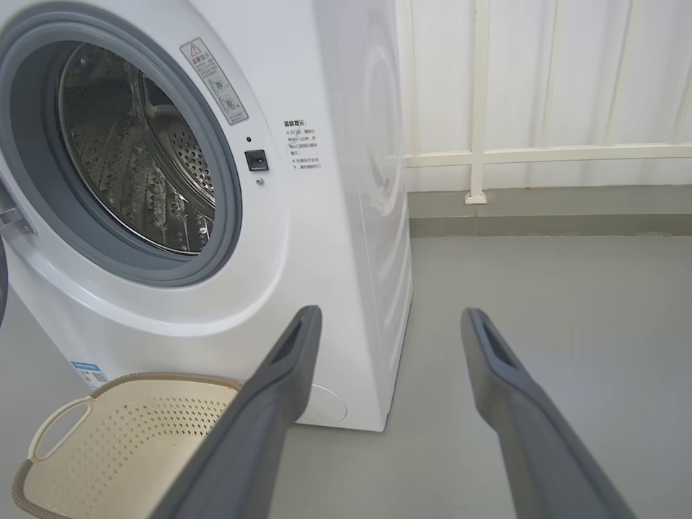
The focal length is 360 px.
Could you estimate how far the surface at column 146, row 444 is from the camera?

Estimated at 61.8 cm.

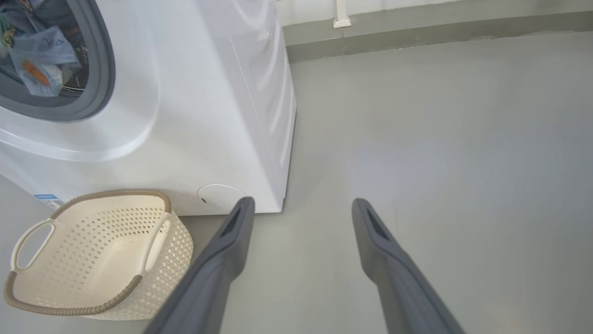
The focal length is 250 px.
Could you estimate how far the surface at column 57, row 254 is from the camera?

Estimated at 47.1 cm.

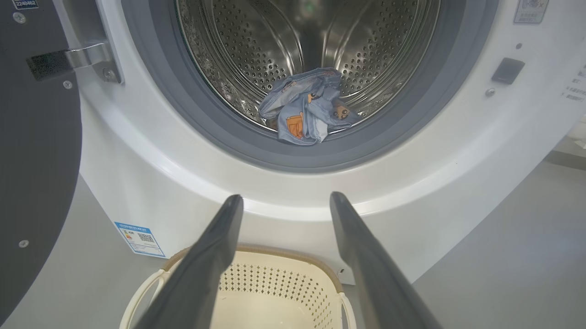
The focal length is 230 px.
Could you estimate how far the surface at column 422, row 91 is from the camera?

Estimated at 21.7 cm.

